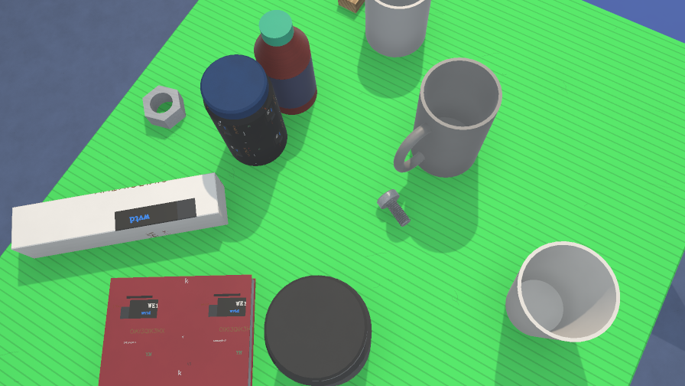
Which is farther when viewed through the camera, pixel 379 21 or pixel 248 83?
pixel 379 21

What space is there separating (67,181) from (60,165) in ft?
2.914

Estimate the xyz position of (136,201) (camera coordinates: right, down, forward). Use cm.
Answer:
(-20.0, 0.8, 55.2)

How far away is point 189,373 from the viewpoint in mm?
516

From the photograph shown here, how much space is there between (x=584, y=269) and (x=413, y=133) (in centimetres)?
18.6

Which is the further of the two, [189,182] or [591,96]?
[591,96]

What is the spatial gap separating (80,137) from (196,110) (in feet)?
3.070

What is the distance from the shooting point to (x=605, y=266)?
1.504 ft

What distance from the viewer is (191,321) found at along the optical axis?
53.2cm

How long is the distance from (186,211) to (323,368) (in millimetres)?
225

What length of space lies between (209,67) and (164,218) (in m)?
0.151

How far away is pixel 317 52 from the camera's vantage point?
25.39 inches

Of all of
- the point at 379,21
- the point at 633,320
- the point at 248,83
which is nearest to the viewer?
the point at 248,83

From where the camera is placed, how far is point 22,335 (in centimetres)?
55.5

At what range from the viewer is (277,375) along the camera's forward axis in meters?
0.532

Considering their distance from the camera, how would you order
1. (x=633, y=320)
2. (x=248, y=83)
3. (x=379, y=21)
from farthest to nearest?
1. (x=379, y=21)
2. (x=633, y=320)
3. (x=248, y=83)

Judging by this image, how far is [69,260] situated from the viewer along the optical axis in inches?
22.74

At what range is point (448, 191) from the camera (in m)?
0.584

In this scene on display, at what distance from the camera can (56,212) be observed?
0.551 meters

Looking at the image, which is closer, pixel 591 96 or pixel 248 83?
pixel 248 83

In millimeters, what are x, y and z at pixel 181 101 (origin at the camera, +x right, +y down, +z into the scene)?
(-176, -100, 620)

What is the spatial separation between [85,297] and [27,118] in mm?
1077

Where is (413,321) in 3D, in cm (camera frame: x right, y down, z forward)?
(6.8, 12.2, 54.3)
